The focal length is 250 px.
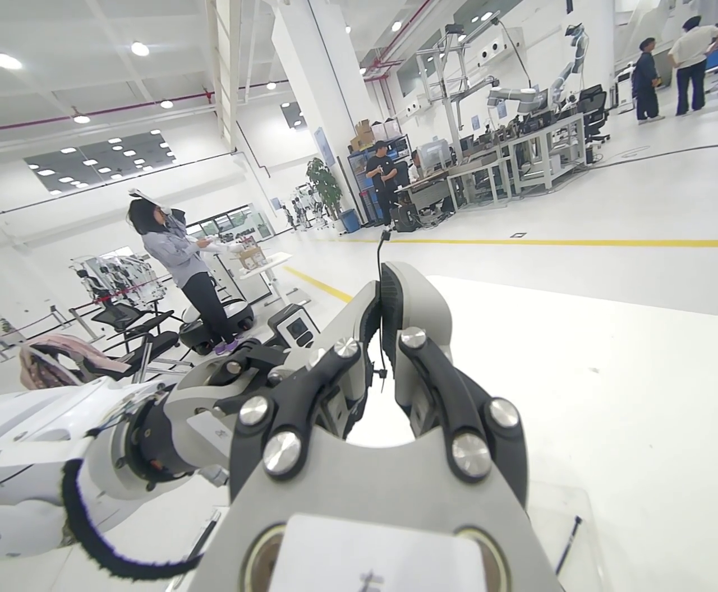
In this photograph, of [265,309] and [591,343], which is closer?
[591,343]

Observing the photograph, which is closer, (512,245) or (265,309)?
(512,245)

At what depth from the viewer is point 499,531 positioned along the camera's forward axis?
0.048 metres

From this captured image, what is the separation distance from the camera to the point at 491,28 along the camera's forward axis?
4233 mm

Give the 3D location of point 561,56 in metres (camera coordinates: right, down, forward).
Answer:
(3.000, -3.658, 4.152)

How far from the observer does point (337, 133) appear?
15.568ft

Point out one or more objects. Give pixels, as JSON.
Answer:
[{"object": "zip tie", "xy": [385, 235]}]

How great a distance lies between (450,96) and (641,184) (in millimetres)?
2857

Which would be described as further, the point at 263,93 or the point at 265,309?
the point at 263,93

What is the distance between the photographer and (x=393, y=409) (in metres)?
0.414

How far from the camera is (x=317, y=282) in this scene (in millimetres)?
3410

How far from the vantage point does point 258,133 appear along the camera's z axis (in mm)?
6263

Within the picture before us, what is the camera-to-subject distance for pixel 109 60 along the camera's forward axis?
4.322 m

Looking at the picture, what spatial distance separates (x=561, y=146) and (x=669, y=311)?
4433mm

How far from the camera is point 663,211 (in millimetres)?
1996

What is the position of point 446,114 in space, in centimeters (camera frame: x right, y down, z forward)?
(106.9, -263.2, 402.4)

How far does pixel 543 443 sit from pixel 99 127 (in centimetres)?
832.1

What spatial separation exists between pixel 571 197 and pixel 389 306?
370.8 centimetres
